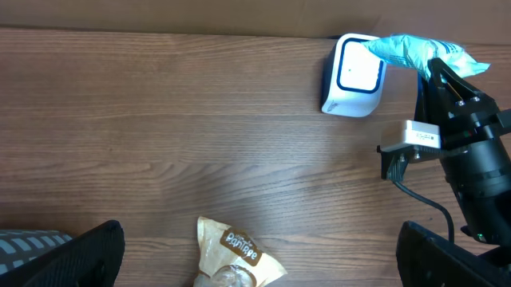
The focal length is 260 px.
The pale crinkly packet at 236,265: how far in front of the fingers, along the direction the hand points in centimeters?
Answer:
19.2cm
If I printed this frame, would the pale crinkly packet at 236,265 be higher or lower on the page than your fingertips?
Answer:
lower
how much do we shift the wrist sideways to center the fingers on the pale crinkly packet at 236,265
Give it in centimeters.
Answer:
3.0cm to the left
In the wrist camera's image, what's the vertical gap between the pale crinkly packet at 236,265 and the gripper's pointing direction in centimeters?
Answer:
25.5cm down
